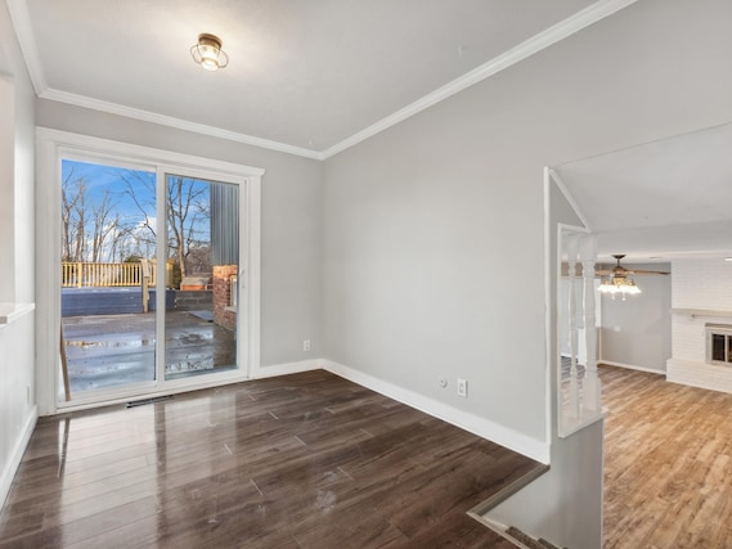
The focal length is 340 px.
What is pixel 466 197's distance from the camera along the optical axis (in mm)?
2533

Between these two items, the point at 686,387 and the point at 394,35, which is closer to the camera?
the point at 394,35

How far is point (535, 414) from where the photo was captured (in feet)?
6.98

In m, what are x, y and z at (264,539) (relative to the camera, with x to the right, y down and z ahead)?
(-0.44, 1.14, 1.49)

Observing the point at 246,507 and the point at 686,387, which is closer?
the point at 246,507

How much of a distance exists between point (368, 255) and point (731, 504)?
12.8ft

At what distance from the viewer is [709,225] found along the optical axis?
2.08 metres

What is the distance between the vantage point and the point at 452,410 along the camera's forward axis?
264 centimetres

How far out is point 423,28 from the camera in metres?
2.01

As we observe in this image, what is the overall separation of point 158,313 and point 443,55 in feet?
10.6

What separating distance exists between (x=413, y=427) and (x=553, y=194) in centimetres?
189

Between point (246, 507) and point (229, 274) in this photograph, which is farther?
point (229, 274)

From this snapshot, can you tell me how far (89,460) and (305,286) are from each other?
2.41 metres

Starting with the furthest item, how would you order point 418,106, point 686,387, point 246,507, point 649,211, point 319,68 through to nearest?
point 686,387 > point 418,106 > point 319,68 > point 649,211 > point 246,507

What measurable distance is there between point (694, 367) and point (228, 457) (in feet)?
25.2

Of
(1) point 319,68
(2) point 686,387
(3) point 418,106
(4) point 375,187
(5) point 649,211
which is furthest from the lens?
(2) point 686,387

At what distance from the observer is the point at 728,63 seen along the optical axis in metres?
1.44

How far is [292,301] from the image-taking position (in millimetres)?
3979

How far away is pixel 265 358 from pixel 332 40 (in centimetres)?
302

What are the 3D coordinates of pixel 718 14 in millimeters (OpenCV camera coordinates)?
(1510, -1113, 1453)

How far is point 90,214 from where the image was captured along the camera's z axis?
3083 mm

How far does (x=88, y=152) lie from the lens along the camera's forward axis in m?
2.98

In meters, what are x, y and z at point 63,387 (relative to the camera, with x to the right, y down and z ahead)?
(-2.52, 0.95, 2.91)
